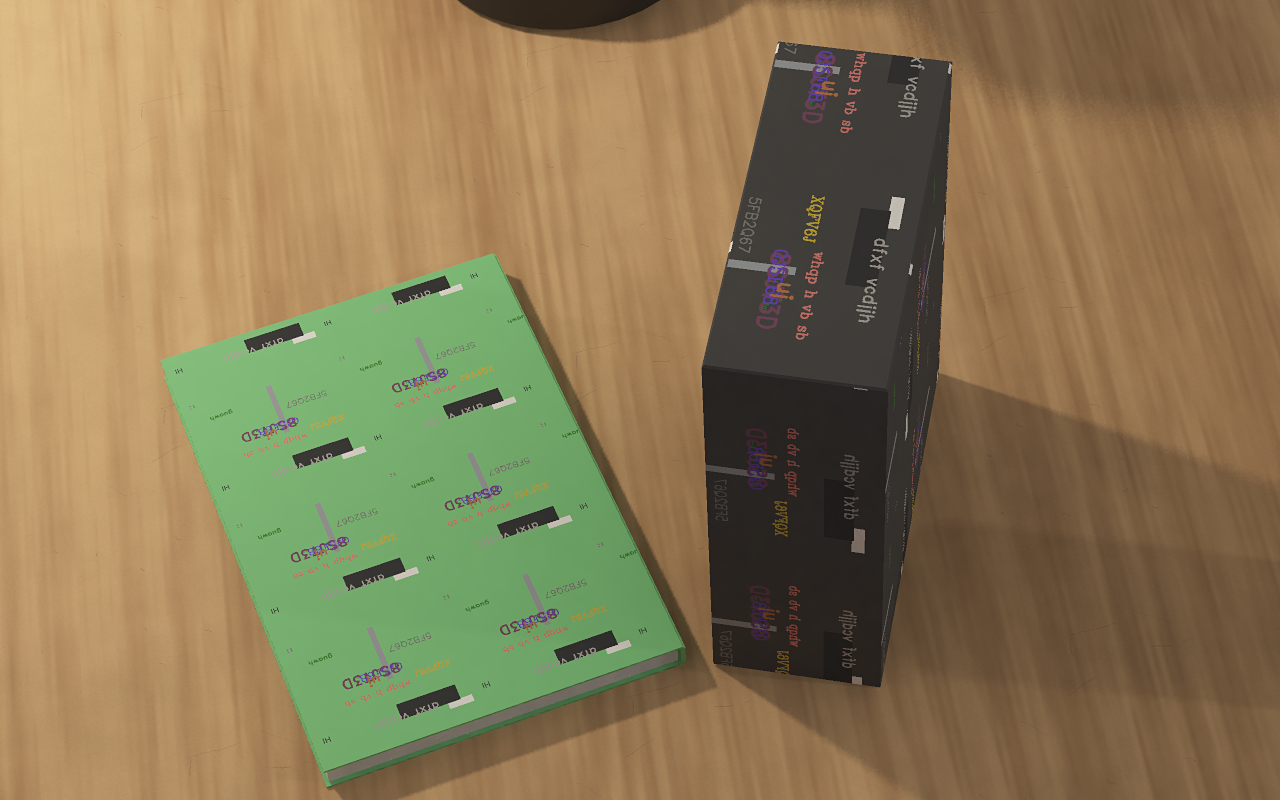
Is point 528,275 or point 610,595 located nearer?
point 610,595

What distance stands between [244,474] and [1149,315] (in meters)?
0.38

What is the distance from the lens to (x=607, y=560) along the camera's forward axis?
141.7 centimetres

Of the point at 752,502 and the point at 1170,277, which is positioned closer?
the point at 752,502

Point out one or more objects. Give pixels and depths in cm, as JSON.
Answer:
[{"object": "book", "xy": [418, 519], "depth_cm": 143.3}]

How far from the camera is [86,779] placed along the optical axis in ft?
4.53

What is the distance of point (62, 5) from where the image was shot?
1.63 meters

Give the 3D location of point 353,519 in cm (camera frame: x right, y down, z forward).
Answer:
(-11.3, 4.7, 143.4)

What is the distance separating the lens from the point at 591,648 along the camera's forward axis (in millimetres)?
1393

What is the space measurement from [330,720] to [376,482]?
4.42 inches

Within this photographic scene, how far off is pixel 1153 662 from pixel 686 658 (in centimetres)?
17.9

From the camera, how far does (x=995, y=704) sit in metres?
1.38

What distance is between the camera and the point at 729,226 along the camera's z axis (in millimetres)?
1535

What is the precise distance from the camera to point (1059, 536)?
4.695 ft

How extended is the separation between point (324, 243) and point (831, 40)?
0.24 m

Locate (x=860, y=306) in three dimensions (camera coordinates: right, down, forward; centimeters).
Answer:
(7.7, -3.3, 126.6)

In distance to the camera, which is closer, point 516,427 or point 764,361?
point 764,361

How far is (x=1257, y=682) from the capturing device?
138.6cm
